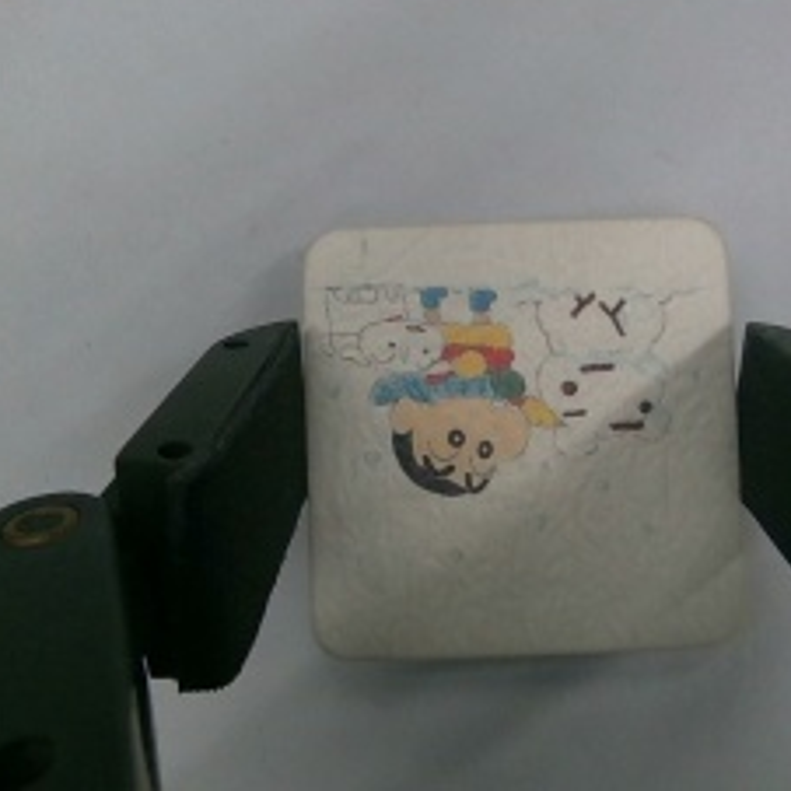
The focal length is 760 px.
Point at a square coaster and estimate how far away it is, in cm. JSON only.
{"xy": [519, 355], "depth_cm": 9.2}
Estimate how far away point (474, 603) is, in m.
0.090
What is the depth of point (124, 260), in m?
0.115
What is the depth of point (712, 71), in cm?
11.5
